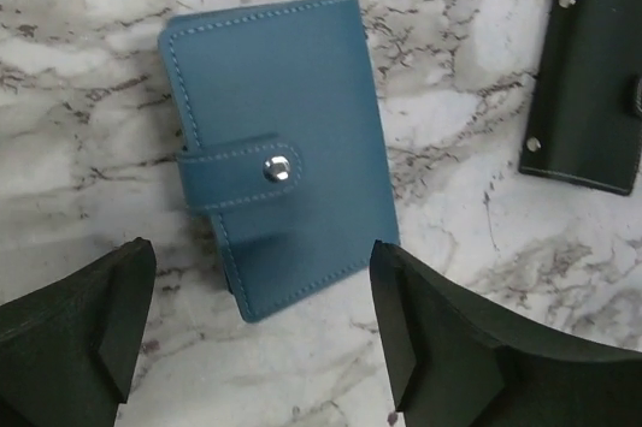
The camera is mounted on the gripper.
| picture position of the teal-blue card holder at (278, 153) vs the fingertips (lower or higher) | higher |
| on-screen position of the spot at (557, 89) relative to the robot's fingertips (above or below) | above |
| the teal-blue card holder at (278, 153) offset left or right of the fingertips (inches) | right 0.2 |
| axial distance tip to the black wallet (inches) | 4.3 |
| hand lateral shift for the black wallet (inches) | right 6.6 |
